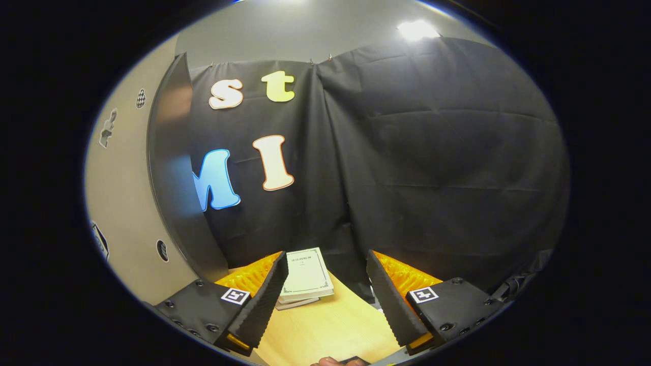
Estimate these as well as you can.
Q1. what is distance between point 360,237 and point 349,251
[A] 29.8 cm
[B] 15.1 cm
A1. [B] 15.1 cm

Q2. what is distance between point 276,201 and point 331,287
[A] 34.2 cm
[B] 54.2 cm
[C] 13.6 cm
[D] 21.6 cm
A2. [B] 54.2 cm

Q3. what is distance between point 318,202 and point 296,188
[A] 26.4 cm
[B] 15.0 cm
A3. [B] 15.0 cm

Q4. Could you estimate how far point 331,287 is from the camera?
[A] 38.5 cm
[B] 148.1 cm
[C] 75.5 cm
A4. [A] 38.5 cm

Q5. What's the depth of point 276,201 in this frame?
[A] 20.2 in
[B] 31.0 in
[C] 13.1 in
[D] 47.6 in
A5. [B] 31.0 in

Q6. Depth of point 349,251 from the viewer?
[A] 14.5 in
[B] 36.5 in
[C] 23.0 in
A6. [B] 36.5 in

